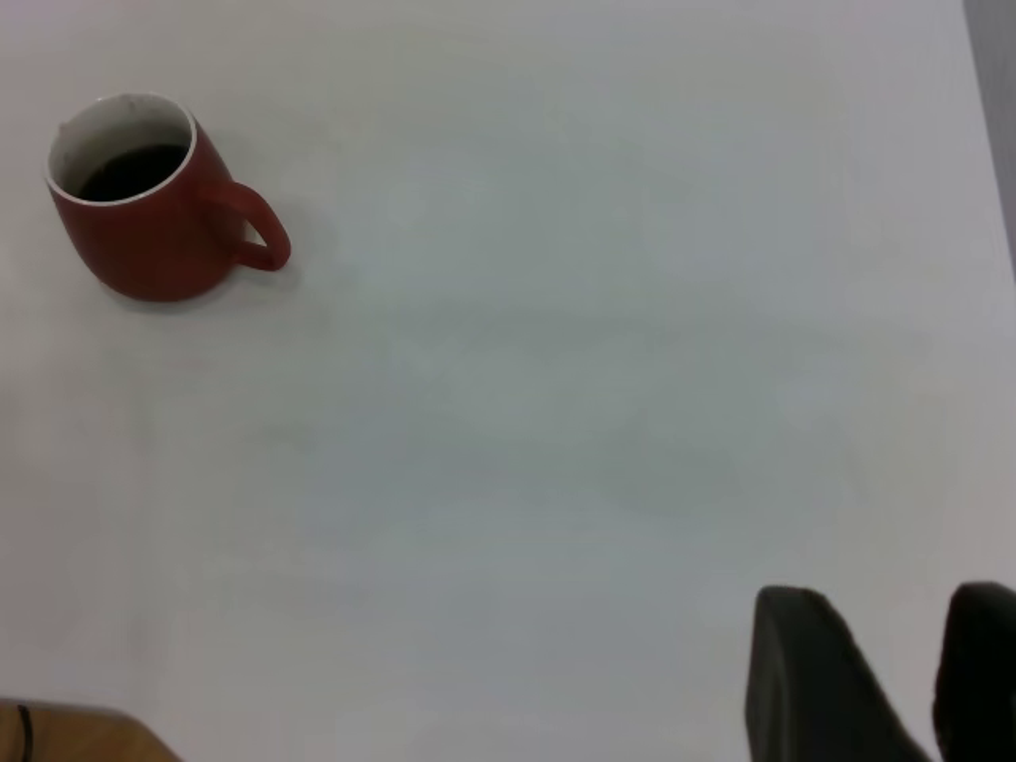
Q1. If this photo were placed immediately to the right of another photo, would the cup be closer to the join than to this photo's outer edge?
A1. yes

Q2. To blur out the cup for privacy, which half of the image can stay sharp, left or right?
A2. right

